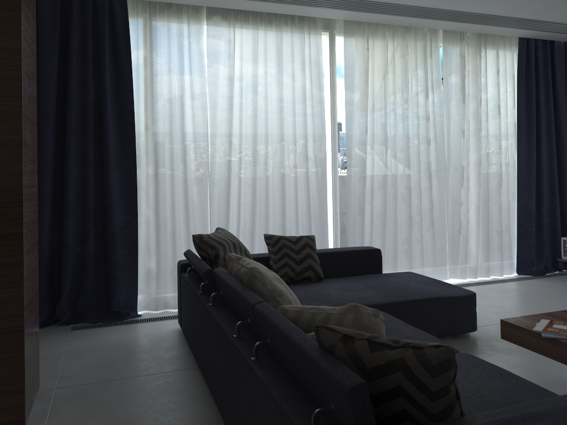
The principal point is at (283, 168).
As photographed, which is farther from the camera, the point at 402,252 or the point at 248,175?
the point at 402,252

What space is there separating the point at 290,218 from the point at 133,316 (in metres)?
1.56

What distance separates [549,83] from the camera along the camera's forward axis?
17.6 ft

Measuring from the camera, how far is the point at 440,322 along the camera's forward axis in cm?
318

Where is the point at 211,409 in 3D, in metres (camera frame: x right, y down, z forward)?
(-0.34, 1.14, 2.33)

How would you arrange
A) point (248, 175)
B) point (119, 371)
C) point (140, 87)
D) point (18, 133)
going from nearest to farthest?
point (18, 133) < point (119, 371) < point (140, 87) < point (248, 175)

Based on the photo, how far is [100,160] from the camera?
12.8 ft

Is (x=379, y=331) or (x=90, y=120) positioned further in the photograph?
(x=90, y=120)

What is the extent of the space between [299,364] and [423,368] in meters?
0.43

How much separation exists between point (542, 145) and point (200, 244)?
410cm

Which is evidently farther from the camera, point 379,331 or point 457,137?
point 457,137

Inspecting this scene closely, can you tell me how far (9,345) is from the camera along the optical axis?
218 centimetres

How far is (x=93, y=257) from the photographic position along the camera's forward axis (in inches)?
151

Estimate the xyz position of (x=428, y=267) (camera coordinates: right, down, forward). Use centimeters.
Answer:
(144, 99, 488)

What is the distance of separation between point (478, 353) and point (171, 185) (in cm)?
259

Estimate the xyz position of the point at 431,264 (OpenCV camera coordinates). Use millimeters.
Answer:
(1474, 955, 4869)

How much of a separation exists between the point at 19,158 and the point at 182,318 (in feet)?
5.49

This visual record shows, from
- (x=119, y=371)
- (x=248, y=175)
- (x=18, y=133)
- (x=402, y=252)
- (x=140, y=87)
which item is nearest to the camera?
(x=18, y=133)

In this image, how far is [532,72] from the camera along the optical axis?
17.4 feet

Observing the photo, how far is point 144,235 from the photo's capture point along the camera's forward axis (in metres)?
4.06

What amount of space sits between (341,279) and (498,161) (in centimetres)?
250

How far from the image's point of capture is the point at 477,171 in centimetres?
506

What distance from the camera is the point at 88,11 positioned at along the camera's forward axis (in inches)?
151
